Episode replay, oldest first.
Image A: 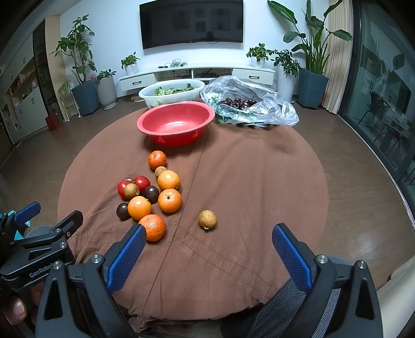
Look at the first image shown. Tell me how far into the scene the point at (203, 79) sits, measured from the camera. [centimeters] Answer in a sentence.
It's about 185 centimeters away.
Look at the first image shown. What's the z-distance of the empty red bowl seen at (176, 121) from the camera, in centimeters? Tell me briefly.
About 45 centimeters from the camera.
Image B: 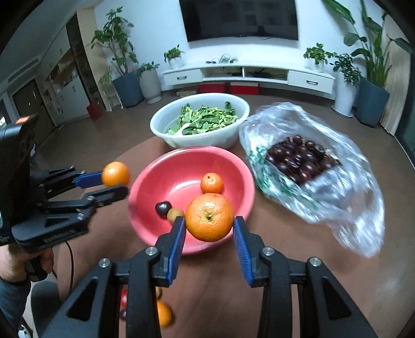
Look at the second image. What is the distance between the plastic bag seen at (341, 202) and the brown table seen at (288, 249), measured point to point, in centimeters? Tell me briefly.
Roughly 10 centimeters in a straight line.
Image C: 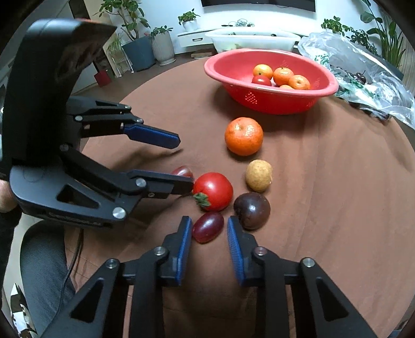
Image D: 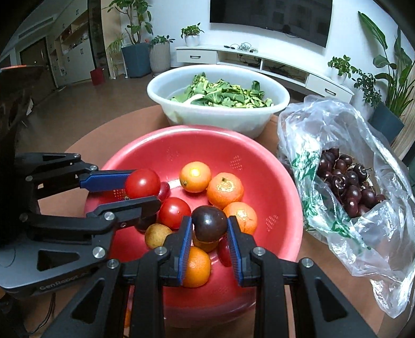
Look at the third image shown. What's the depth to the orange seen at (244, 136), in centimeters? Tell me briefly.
About 14 centimeters.
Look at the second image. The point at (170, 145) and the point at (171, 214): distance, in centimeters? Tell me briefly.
Estimated: 17 centimeters.
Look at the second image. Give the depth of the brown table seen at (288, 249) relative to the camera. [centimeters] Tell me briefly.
19 centimeters from the camera.
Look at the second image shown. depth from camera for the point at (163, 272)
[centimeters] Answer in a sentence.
The depth is 6 centimeters.
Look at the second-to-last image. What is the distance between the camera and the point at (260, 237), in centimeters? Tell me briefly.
Close to 11 centimeters.
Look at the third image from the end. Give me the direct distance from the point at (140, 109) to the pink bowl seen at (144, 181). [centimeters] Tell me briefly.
Estimated: 220 centimeters.
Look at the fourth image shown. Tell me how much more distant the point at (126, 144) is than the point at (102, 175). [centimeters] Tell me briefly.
14 centimeters more distance.
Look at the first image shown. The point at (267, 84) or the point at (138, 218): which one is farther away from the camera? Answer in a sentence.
The point at (267, 84) is more distant.
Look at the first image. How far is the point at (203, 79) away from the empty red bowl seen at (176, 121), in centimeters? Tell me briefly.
About 173 centimeters, straight-line.
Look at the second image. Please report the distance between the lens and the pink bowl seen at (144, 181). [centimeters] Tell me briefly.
Approximately 26 centimeters.
